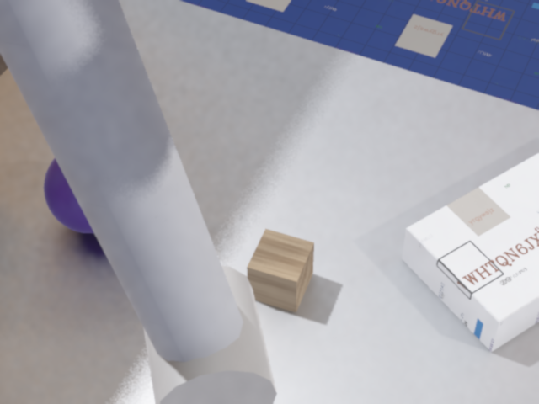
[request] Which sits further from the lens, point x=199, y=318 or the block located at x=280, y=269?
[a] the block located at x=280, y=269 [b] point x=199, y=318
[reply] a
[request] Which sits further from the lens, point x=507, y=260 or point x=379, y=37?
[a] point x=507, y=260 [b] point x=379, y=37
[reply] b
[request] Which sits further from the lens, point x=476, y=252 or point x=124, y=273?
[a] point x=124, y=273 [b] point x=476, y=252
[reply] b
[request] Which sits further from the lens, point x=408, y=140 or point x=19, y=61?
[a] point x=19, y=61 [b] point x=408, y=140
[reply] b
